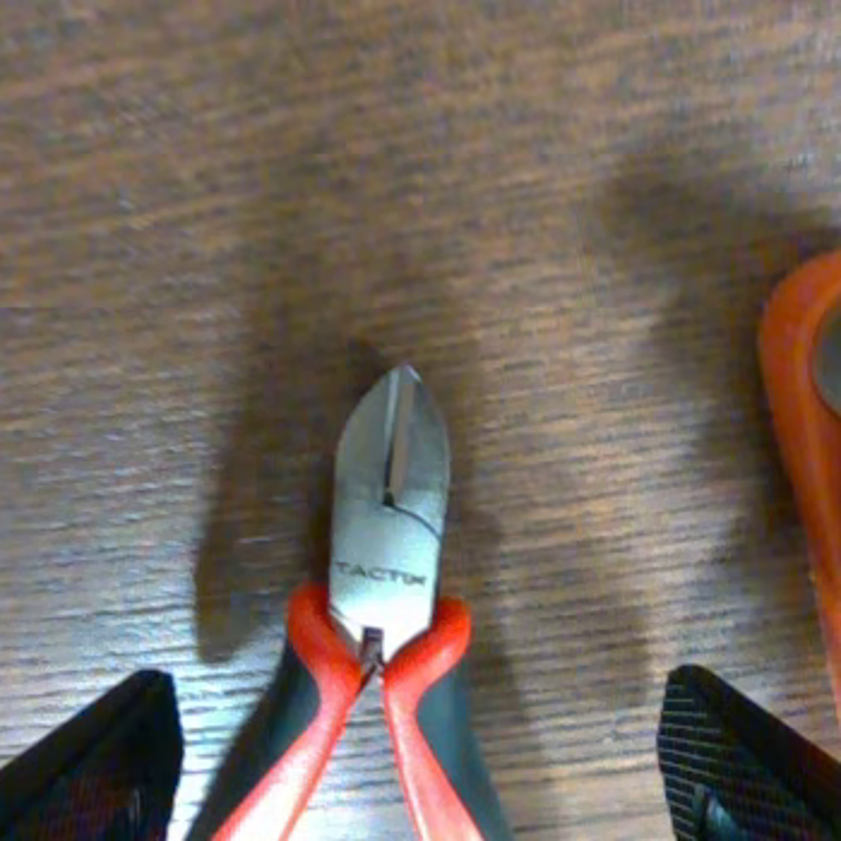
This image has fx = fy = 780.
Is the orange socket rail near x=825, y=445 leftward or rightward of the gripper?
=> Right.
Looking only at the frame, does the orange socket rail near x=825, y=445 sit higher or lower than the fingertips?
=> Higher.
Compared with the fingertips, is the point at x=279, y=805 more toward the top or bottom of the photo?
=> Bottom.
